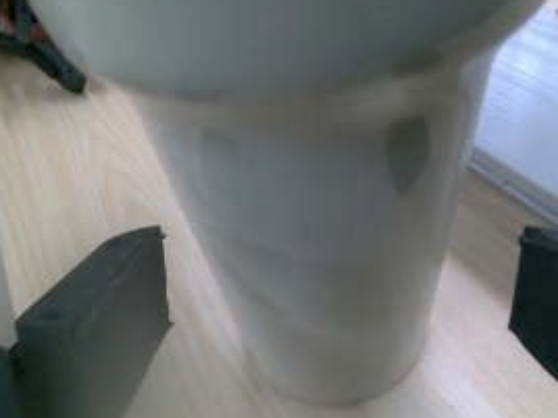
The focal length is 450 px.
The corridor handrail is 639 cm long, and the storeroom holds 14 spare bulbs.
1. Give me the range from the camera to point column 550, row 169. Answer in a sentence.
The estimated depth of point column 550, row 169 from the camera is 22.1 centimetres.
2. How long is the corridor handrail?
639 cm
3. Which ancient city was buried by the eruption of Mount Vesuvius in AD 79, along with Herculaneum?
The city of Pompeii was buried by that eruption.
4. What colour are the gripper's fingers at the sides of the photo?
The gripper's fingers are dark grey, close to black.
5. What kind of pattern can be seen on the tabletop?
The tabletop has a streaky wood-grain pattern.
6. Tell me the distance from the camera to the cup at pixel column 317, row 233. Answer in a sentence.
Relative to the camera, the cup at pixel column 317, row 233 sits at a depth of 10.0 centimetres.
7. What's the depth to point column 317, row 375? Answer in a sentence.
The camera sees point column 317, row 375 at a depth of 15.4 centimetres.
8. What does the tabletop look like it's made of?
Wood or wood-look laminate
